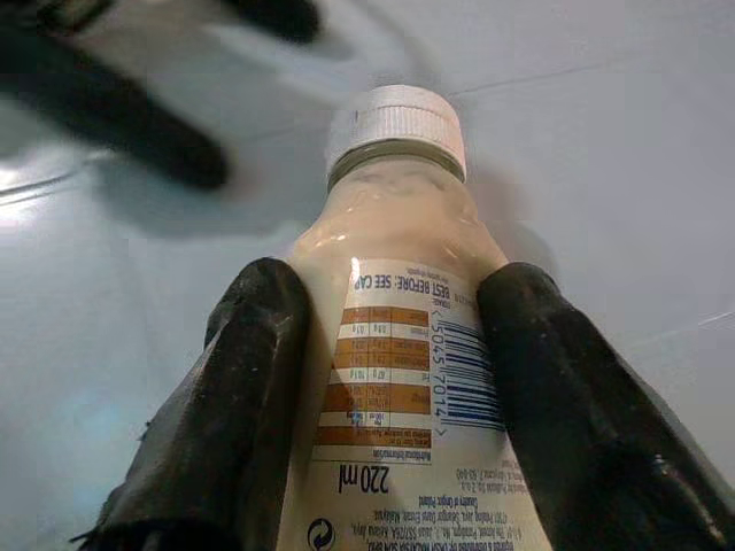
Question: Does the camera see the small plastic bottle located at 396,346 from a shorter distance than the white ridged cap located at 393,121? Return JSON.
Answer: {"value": true}

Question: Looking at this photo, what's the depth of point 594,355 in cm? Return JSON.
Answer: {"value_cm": 7}

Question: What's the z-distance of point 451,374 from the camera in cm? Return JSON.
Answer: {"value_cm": 8}

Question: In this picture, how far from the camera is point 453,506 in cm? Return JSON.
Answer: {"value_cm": 7}

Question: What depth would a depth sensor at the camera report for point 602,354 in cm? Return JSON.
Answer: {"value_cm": 7}

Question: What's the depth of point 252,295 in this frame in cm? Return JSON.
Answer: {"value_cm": 7}

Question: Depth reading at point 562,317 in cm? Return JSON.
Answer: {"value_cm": 7}

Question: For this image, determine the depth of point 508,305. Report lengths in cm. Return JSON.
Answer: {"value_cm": 8}

